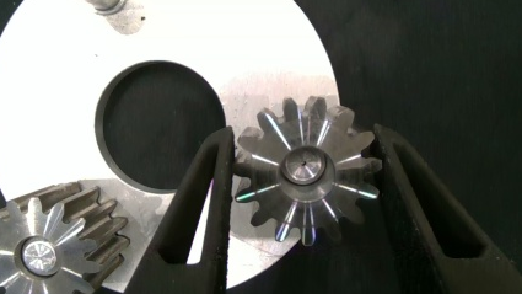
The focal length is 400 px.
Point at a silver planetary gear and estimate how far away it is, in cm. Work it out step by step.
Position in the image: (54, 244)
Endpoints: (11, 200), (92, 291)
Apparent size = sqrt((92 - 11)^2 + (291 - 200)^2) = 122 px
Physical size ≈ 3.9 cm
Depth = focal length * physical size / apparent size = 400 * 3.9 / 122 = 12.8 cm
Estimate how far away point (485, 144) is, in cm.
15.6
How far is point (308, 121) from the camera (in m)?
0.109
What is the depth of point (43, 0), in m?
0.144
